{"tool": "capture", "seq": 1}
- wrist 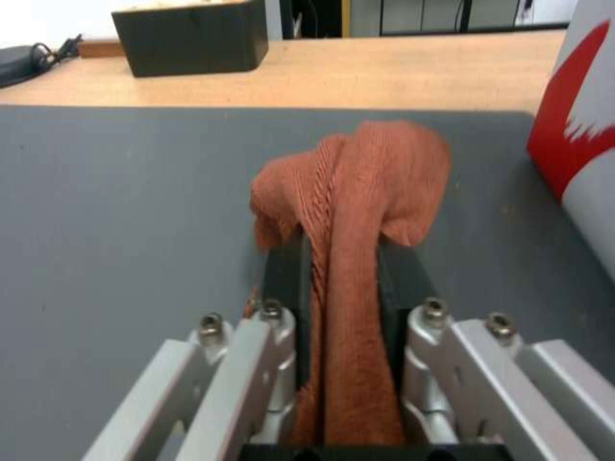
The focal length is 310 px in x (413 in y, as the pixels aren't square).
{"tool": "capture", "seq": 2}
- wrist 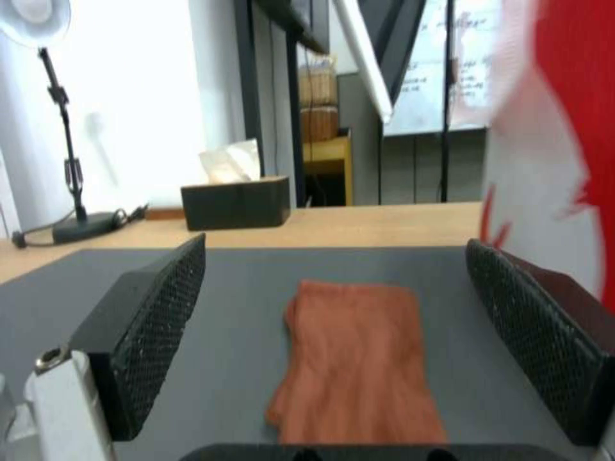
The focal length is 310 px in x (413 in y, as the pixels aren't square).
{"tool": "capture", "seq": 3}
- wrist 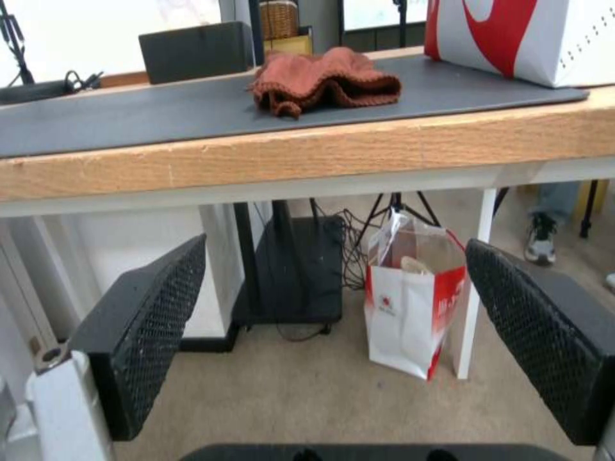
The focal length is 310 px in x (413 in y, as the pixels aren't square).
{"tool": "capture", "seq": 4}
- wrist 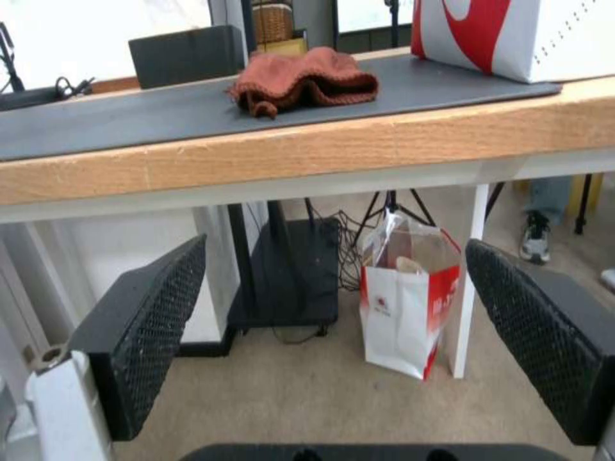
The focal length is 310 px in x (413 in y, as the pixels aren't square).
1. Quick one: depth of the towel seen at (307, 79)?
around 0.223 m
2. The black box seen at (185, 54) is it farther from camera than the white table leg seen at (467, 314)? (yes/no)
no
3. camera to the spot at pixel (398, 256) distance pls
around 1.137 m
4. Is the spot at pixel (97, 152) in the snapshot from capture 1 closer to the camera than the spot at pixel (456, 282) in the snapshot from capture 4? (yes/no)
yes
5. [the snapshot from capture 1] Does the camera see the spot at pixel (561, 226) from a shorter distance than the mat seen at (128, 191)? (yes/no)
yes
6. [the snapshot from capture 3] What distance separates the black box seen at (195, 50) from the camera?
around 0.664 m
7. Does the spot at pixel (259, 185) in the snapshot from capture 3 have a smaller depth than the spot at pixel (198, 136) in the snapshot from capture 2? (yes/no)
yes
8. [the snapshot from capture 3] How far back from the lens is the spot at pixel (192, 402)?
around 1.016 m
